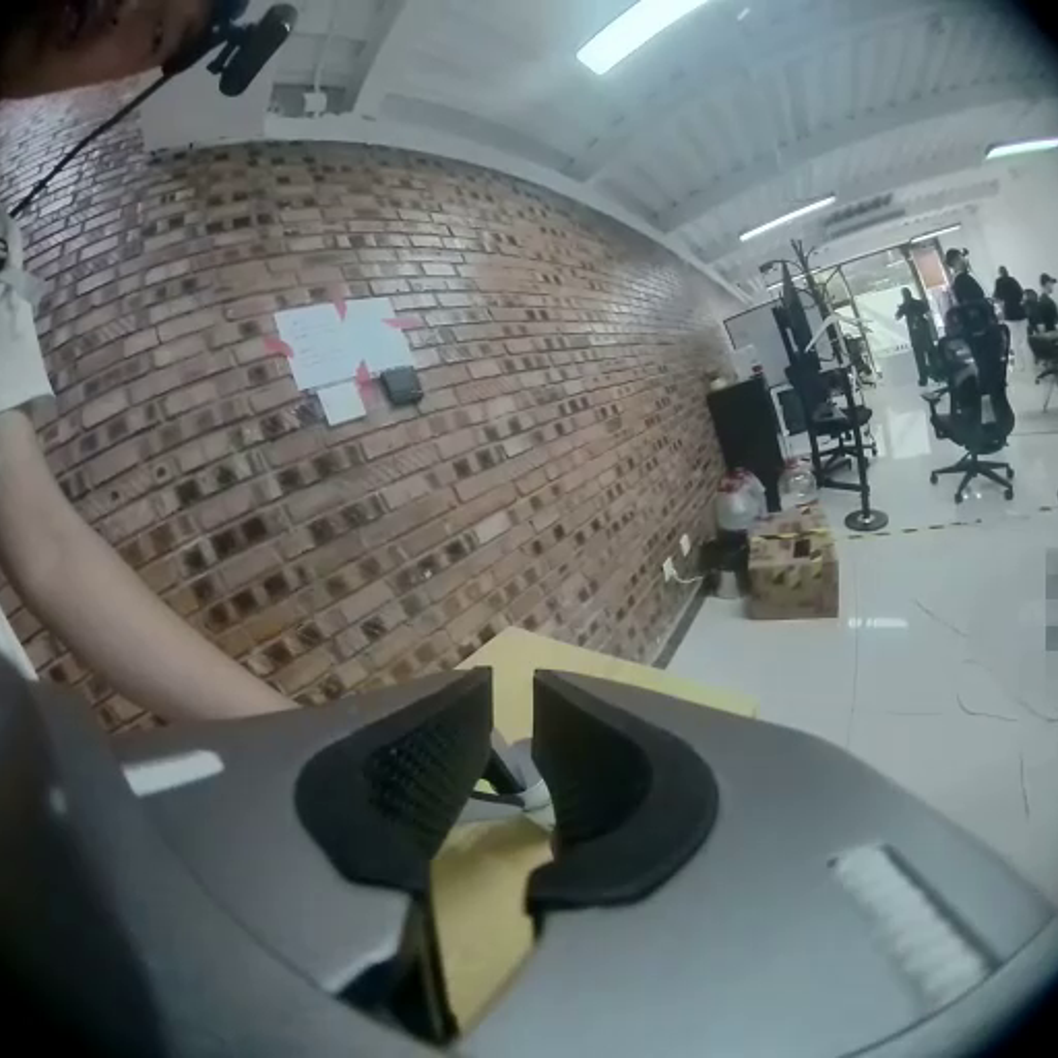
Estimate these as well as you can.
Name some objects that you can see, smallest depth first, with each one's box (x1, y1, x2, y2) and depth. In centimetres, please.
1. white paper sheet: [275, 304, 360, 391]; 59.2 cm
2. white paper sheet: [318, 380, 366, 426]; 63.0 cm
3. white paper sheet: [345, 298, 415, 376]; 69.0 cm
4. clear plastic bag: [779, 459, 818, 510]; 158.4 cm
5. clear plastic bag: [717, 469, 767, 531]; 163.6 cm
6. black cabinet: [707, 376, 785, 512]; 184.0 cm

